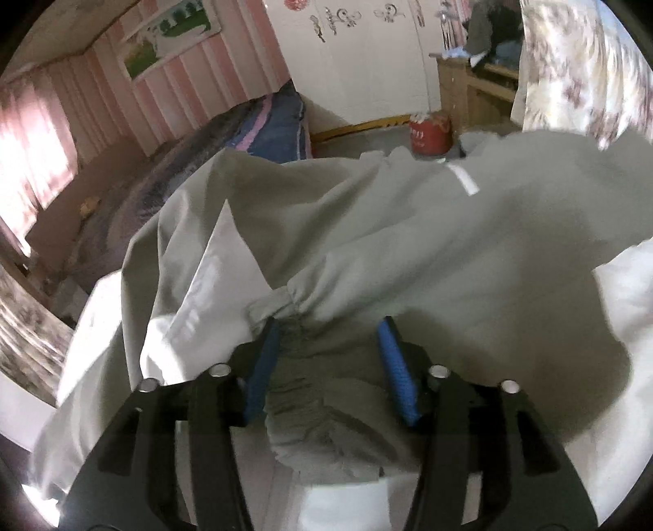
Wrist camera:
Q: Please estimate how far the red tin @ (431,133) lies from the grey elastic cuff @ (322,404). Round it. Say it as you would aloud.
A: seventy-two inches
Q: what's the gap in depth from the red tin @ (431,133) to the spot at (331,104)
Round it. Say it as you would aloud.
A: eighteen inches
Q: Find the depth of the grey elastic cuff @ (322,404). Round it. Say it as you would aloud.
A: four inches
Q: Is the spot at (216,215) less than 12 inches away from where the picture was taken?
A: yes
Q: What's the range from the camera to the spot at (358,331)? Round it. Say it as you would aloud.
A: five inches
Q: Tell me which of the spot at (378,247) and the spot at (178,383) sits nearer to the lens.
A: the spot at (178,383)
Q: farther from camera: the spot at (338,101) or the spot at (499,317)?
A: the spot at (338,101)
